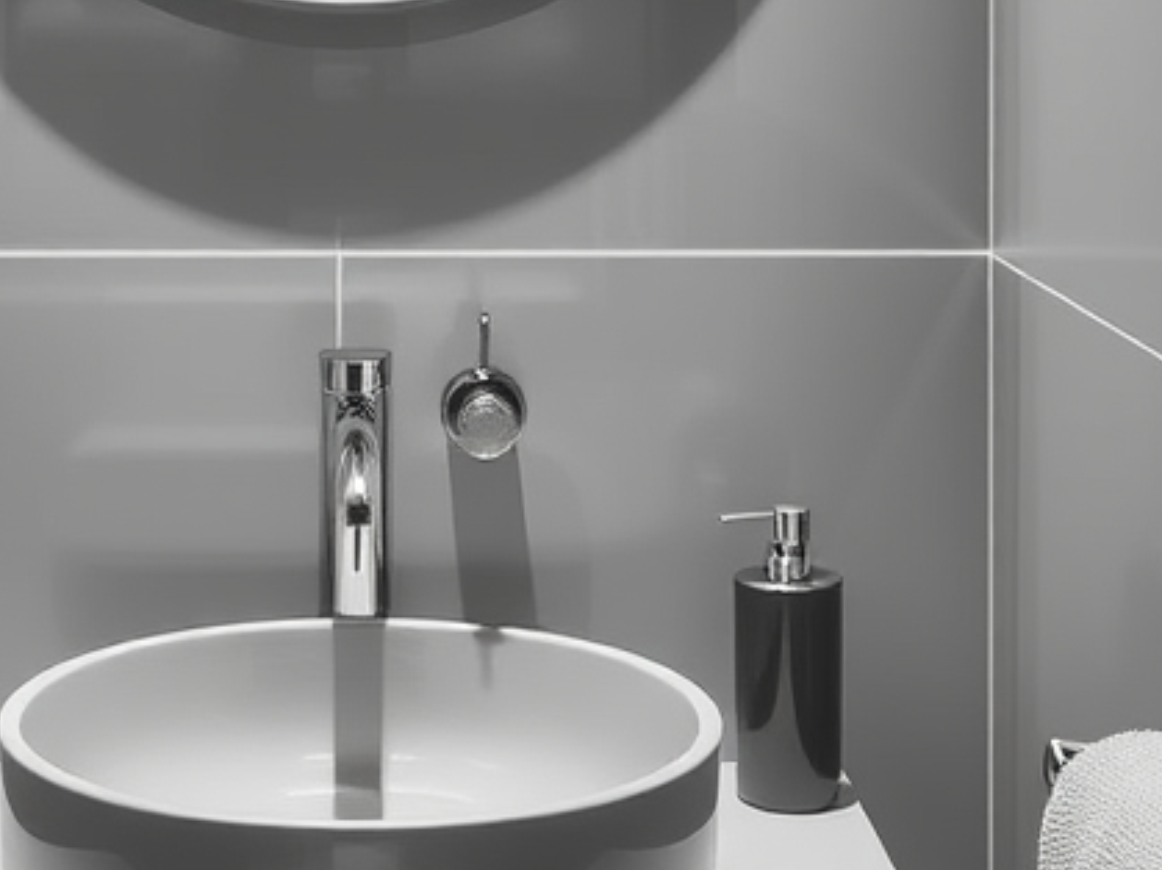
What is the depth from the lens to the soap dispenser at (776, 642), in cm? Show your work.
Edges: (780, 506), (796, 813)
True span across the view ≈ 20.5 cm
Span in pixels = sqrt((796 - 780)^2 + (813 - 506)^2) = 307 px
Focal length ≈ 2780 px
Depth = focal length * true span / span in pixels = 2780 * 20.5 / 307 = 185.6 cm
